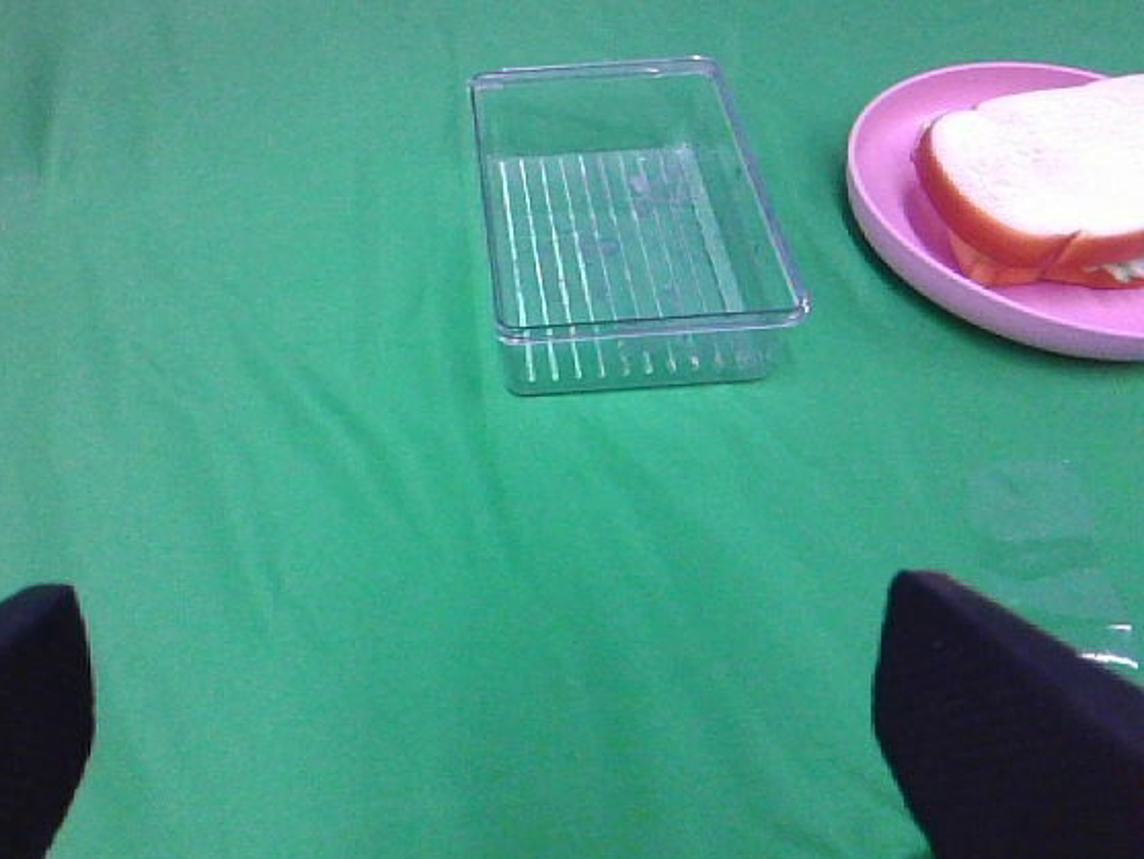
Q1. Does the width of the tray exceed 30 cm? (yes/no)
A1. No.

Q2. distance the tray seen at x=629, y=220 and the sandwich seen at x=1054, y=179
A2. 20.3 cm.

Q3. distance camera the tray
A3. 53.5 cm.

